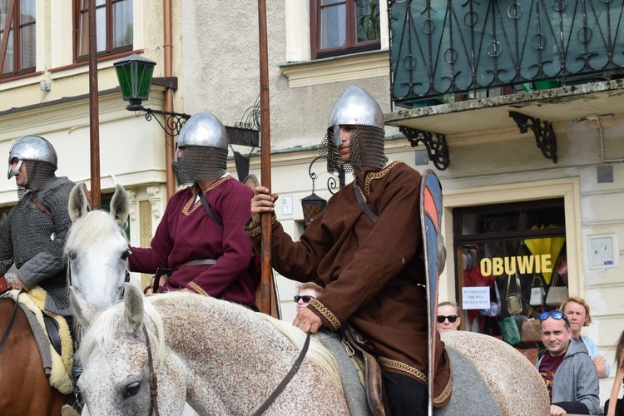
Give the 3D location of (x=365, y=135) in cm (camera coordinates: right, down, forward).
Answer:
(24, -33, 529)

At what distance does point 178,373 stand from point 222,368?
0.79 feet

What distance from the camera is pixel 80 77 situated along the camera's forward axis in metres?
16.2

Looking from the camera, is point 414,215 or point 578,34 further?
point 578,34

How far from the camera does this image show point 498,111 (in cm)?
1173

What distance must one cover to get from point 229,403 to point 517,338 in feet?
27.7

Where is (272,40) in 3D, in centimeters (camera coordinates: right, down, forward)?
(-47, -201, 1420)

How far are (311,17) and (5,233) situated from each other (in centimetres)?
665

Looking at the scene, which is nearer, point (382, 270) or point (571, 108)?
point (382, 270)

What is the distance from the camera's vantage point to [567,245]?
475 inches

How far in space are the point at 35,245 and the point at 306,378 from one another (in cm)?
398

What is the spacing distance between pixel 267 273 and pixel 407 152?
7788mm

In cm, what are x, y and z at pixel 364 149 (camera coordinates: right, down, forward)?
(23, -26, 525)

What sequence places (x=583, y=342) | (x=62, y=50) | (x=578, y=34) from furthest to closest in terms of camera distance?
(x=62, y=50) → (x=578, y=34) → (x=583, y=342)

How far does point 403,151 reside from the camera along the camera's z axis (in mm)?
13047

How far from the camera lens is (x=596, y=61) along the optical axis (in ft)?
37.4

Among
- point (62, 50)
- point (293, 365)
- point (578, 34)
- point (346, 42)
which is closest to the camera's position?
point (293, 365)

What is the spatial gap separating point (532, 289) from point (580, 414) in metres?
5.07

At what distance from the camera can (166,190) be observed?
15008mm

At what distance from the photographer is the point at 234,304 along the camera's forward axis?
4.66 metres

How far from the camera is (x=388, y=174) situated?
5.16 metres

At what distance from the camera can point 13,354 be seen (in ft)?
24.6

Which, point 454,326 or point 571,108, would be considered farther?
point 571,108
